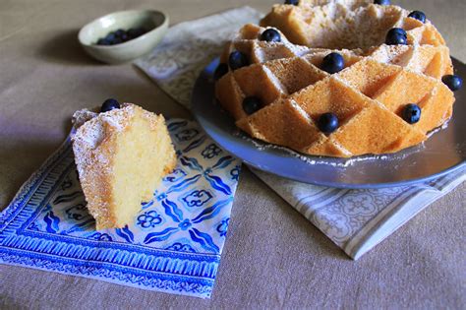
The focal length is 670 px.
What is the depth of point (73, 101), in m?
0.624
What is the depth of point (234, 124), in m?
0.525
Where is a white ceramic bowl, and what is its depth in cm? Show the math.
Position in the image: (125, 24)
Edge pixels: (81, 44), (168, 23)
Apparent span = √((168 - 81)² + (44 - 23)²) = 89 px
Actual span ≈ 9.2 cm
Distance from the camera = focal length × actual span / apparent span = 670 × 9.2 / 89 = 69.3 cm
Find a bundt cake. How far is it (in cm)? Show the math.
Position in the image: (120, 159)
Edge pixels: (112, 227), (126, 103)
Apparent span = √((126 - 112)² + (227 - 103)²) = 125 px
Actual span ≈ 8.8 cm
Distance from the camera = focal length × actual span / apparent span = 670 × 8.8 / 125 = 47.2 cm
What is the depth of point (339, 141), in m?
0.480
